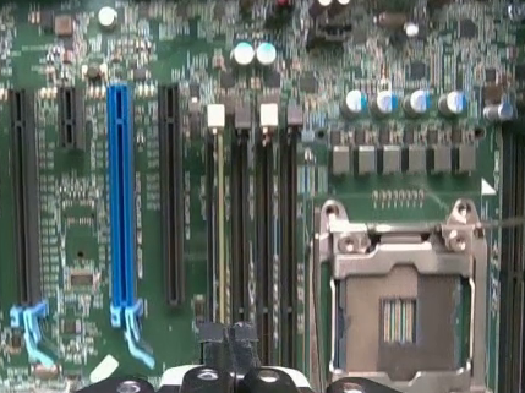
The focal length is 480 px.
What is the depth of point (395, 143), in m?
0.202
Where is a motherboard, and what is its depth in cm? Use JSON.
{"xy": [83, 256], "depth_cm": 20.6}
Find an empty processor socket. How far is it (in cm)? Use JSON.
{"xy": [400, 310], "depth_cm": 20.3}
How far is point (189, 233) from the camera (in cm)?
20.5
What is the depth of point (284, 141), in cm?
20.0
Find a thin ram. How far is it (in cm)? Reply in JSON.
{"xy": [219, 219], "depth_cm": 20.1}
